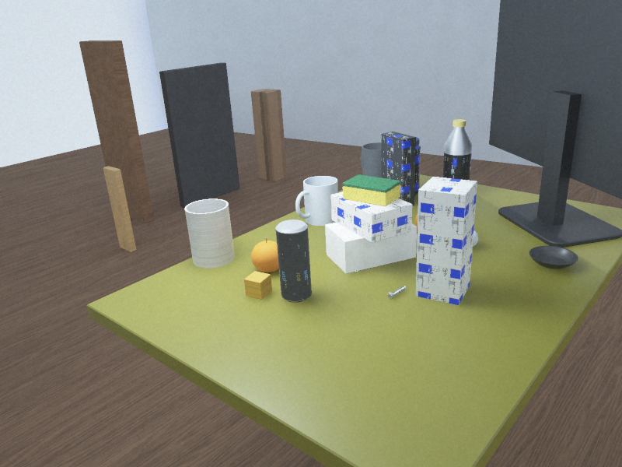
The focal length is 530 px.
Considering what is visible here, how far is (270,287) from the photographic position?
0.939 metres

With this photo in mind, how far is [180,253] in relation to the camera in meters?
2.812

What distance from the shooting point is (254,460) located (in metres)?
1.491

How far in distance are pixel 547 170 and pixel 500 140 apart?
228 millimetres

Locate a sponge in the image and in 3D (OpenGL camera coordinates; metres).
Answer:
[372, 190], at (0.111, 0.079, -0.968)

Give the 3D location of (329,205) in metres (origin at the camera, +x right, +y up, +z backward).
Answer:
(0.041, 0.062, -1.202)

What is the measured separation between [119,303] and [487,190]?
3.088ft

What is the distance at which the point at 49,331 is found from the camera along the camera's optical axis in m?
2.172

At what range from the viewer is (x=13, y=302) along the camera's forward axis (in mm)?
2414

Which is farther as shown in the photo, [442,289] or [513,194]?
[513,194]

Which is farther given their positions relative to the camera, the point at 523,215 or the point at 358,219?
the point at 523,215

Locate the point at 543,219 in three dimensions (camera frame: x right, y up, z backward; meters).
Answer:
(0.503, 0.029, -1.148)

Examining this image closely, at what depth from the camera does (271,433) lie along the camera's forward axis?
1581 mm

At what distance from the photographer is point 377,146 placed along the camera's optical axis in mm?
1471

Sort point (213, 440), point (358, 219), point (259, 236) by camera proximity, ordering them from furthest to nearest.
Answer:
point (213, 440) > point (259, 236) > point (358, 219)

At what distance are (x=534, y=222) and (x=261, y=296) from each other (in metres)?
0.625

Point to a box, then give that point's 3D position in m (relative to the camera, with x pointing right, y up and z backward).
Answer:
(365, 251), at (0.102, -0.034, -0.991)

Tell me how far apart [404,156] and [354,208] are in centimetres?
32.2

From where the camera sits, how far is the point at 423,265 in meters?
0.874
